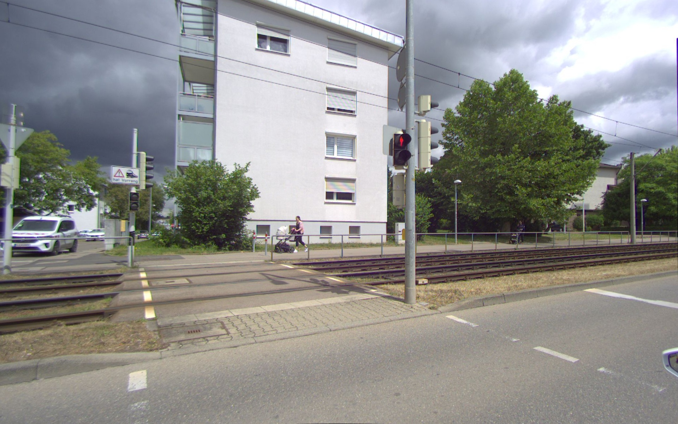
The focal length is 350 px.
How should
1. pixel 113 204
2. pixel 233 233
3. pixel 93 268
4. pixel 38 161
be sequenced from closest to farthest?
pixel 93 268 → pixel 233 233 → pixel 38 161 → pixel 113 204

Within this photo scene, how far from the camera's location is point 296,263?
435 inches

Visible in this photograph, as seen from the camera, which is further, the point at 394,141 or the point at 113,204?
the point at 113,204

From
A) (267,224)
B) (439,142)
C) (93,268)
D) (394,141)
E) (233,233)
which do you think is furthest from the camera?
(439,142)

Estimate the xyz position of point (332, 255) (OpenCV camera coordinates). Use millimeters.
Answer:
(-382, 1558, 13831)

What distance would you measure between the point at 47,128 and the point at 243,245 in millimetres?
45531

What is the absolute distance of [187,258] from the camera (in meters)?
12.2

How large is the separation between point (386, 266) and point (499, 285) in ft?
15.9

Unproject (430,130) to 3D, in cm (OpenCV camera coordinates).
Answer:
(156, -141, 612)

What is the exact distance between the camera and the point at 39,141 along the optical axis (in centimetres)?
4487

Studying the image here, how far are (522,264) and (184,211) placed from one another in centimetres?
1365

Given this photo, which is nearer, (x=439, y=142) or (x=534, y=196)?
(x=534, y=196)

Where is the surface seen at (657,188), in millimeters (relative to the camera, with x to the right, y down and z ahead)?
(40248, -3139, 44273)

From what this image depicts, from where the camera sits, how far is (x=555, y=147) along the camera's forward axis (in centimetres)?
2905

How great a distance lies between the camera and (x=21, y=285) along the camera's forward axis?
7209 millimetres

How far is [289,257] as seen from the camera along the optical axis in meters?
12.9

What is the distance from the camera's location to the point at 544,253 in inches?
684

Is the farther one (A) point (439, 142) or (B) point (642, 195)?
(B) point (642, 195)

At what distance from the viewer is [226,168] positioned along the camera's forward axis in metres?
18.8

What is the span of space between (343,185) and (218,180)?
25.7 ft

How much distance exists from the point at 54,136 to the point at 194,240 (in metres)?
43.9

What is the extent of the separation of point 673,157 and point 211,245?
5773 cm

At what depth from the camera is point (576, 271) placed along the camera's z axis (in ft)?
32.7
